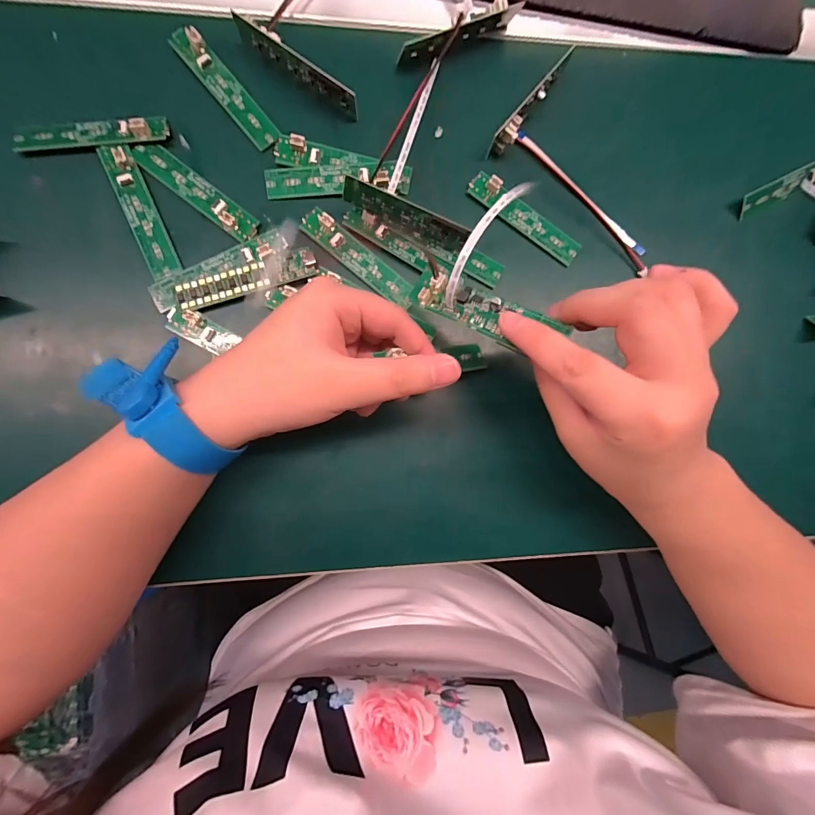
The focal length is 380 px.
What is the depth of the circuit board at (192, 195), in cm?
23.0
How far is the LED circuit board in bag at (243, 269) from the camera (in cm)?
23.0
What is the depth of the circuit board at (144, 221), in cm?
22.8
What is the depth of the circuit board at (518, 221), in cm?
25.3
